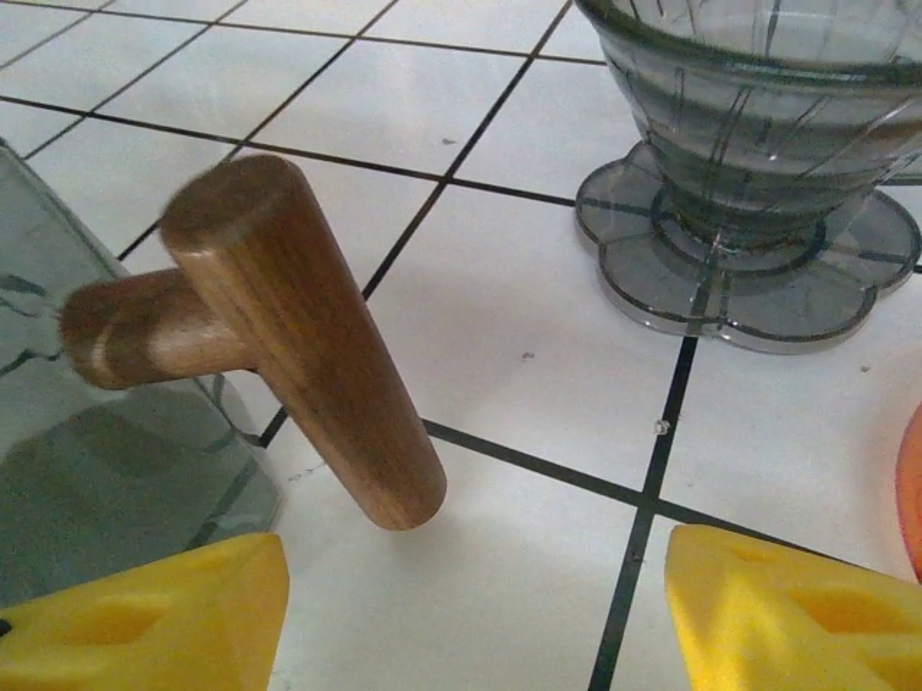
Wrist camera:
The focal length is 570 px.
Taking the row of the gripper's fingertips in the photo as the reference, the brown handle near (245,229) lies above it.
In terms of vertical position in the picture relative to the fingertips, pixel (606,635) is further down.
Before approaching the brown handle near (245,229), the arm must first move 27 millimeters left and 56 millimeters up.
